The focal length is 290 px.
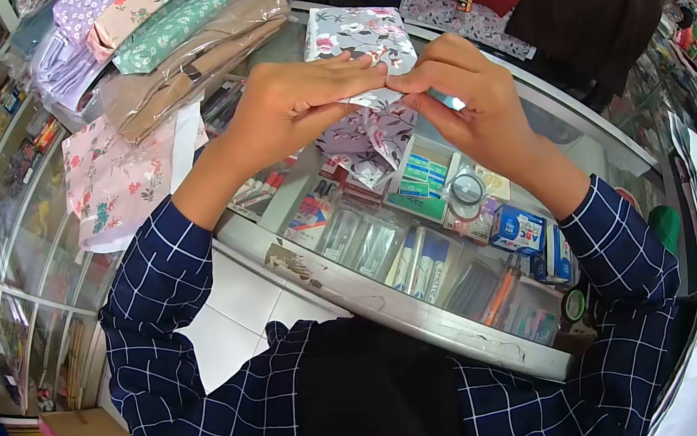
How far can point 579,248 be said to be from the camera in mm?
183

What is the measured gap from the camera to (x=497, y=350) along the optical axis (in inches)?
8.02

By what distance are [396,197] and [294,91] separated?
32.6cm

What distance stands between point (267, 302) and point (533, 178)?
1216 millimetres

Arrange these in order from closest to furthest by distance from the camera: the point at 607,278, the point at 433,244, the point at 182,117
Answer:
the point at 607,278 < the point at 182,117 < the point at 433,244

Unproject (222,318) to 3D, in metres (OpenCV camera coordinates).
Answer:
(-0.658, 0.529, 1.355)

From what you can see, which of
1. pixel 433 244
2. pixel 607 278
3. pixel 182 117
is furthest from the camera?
pixel 433 244

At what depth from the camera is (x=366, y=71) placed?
0.628 ft

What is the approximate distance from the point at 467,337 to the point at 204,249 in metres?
0.229

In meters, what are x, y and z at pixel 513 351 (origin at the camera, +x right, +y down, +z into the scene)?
(0.141, 0.117, 0.202)

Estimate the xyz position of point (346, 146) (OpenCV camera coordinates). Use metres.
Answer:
(-0.002, -0.068, 0.269)

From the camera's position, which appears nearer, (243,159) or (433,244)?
(243,159)

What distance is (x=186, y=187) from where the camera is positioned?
0.692 ft

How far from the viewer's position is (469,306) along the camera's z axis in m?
0.412

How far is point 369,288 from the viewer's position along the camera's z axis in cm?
22.6

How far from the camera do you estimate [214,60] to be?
293 mm

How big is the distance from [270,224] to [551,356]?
0.943 feet

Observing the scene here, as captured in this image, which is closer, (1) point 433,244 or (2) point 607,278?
(2) point 607,278

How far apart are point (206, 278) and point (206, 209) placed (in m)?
0.071

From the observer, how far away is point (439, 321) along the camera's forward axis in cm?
21.6

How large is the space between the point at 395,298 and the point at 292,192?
0.440 feet

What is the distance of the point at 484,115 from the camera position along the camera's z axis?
0.154 m
